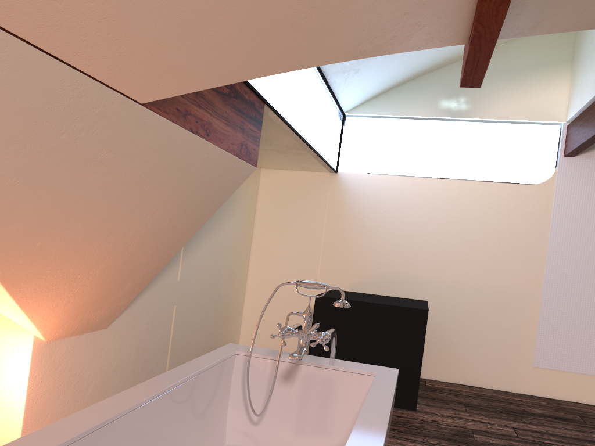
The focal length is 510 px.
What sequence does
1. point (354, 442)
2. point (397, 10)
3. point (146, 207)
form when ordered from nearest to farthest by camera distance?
1. point (354, 442)
2. point (397, 10)
3. point (146, 207)

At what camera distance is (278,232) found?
5300 millimetres

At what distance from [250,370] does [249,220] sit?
305cm

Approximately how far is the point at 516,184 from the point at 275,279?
8.19 ft

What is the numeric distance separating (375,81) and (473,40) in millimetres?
2763

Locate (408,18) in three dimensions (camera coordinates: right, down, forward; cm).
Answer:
(39, -79, 180)

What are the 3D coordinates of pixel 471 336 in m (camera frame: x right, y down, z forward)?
(1.64, 0.88, 4.85)

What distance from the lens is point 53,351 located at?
8.52ft

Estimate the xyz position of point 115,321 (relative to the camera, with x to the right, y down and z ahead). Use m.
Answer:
(-1.09, 0.47, 3.09)

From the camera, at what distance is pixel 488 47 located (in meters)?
2.11

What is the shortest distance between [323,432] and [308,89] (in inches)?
103

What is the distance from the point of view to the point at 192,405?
189cm

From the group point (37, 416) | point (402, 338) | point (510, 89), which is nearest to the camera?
point (37, 416)

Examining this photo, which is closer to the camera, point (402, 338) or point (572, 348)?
point (402, 338)

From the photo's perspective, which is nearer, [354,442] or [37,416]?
[354,442]

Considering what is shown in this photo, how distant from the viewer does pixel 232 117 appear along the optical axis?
95.1 inches

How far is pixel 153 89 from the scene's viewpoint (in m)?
1.60

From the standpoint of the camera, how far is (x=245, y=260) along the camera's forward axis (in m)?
5.24

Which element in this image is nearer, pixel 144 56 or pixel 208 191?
pixel 144 56

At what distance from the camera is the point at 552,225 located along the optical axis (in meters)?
4.70

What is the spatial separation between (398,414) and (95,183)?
2838 millimetres

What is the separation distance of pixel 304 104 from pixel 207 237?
4.38 ft

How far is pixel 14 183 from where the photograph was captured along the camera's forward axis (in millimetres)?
1496
